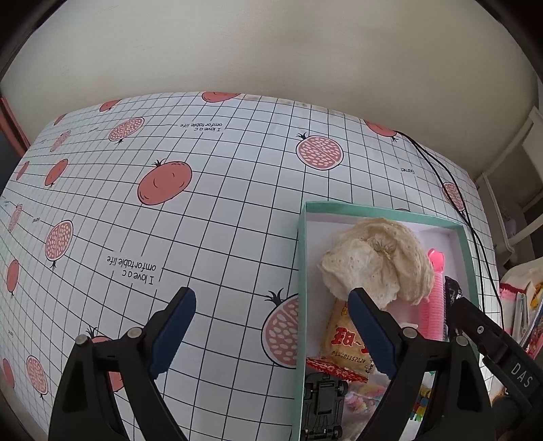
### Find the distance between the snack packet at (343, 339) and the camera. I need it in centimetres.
13.0 centimetres

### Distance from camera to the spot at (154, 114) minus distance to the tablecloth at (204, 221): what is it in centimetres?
8.1 centimetres

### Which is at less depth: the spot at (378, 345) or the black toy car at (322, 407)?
the spot at (378, 345)

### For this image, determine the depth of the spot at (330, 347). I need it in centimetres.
13.0 centimetres

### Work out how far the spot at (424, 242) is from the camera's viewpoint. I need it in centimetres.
20.8 centimetres

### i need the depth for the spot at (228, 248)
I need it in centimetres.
19.2 centimetres

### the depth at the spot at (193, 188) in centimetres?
21.8 centimetres

